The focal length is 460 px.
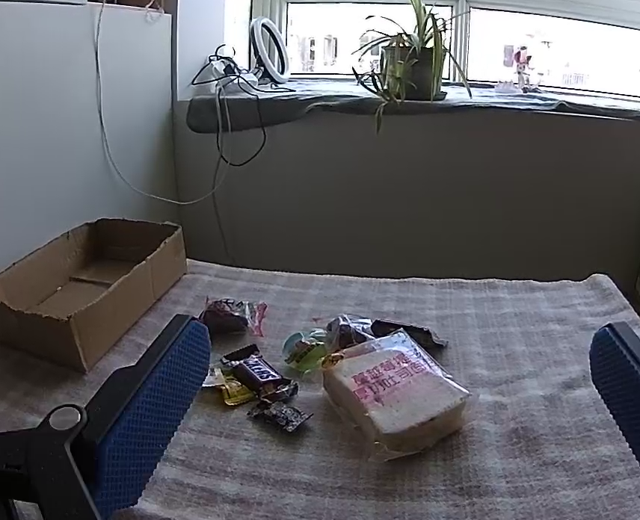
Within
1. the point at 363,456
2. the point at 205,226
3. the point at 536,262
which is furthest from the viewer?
the point at 205,226

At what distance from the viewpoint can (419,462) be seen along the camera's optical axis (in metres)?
0.313

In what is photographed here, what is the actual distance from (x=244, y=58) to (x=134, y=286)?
1191 millimetres

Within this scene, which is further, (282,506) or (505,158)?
(505,158)

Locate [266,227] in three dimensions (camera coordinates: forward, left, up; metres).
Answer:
(1.033, 0.120, 0.071)

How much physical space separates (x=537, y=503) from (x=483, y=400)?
0.117m

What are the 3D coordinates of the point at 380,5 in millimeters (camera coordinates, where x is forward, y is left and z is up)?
(1495, -200, 925)

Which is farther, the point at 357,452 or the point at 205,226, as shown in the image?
the point at 205,226

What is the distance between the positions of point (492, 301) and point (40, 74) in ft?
2.314

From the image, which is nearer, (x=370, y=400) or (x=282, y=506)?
(x=282, y=506)

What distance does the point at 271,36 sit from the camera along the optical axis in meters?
1.478

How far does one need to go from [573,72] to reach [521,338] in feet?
4.772

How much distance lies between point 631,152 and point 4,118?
1.153 m

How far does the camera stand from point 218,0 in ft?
3.588

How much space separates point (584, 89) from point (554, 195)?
2.956 ft

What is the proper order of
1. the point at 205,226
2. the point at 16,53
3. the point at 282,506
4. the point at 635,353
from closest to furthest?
the point at 635,353 → the point at 282,506 → the point at 16,53 → the point at 205,226

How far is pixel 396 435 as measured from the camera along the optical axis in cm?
30.6

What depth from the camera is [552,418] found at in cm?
33.0

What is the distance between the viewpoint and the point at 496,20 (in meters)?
1.426

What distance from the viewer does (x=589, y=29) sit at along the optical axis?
1.358m

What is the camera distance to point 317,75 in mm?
1586

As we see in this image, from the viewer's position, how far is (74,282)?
0.570 m

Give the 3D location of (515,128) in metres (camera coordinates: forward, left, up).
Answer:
(0.850, -0.394, 0.264)
